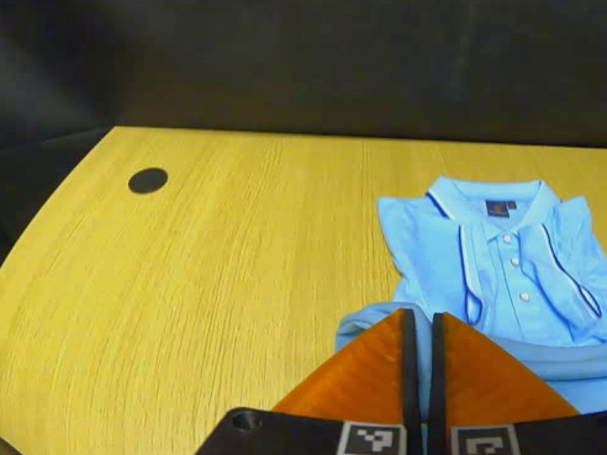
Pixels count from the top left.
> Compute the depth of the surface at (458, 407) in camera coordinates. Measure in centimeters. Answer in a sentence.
Measured from the camera, the surface at (458, 407) is 8.5 cm away.
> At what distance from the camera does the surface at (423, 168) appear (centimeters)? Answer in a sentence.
The depth of the surface at (423, 168) is 47.6 cm.
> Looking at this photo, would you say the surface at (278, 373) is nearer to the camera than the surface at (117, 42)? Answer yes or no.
Yes.
